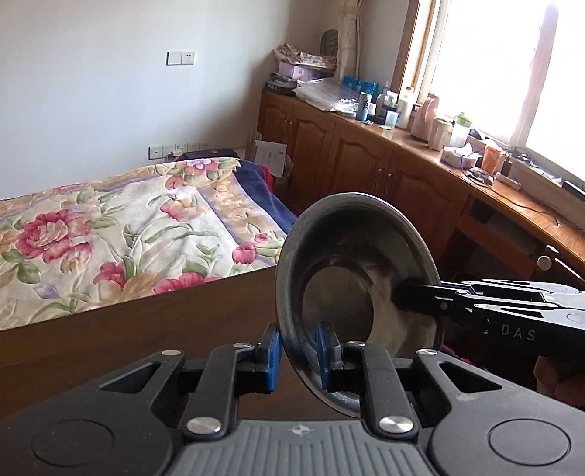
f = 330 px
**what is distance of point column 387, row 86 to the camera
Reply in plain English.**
The camera sees point column 387, row 86 at a depth of 1.64m.

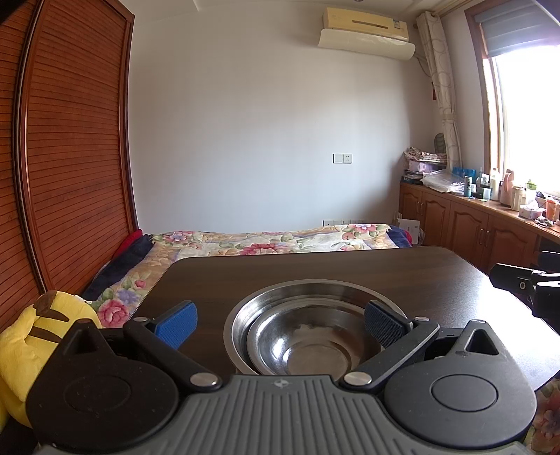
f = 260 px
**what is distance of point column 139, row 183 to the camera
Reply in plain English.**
The camera sees point column 139, row 183 at a depth of 2.04m.

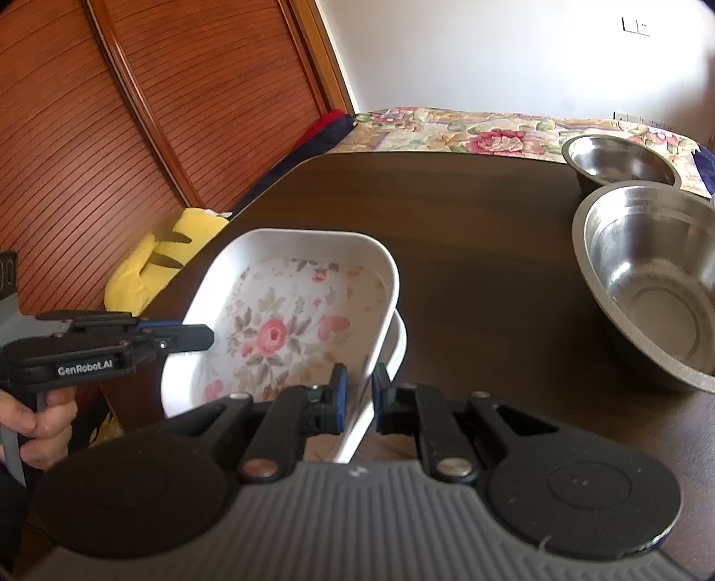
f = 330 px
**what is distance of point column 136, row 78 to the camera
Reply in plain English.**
The camera sees point column 136, row 78 at a depth of 0.58m.

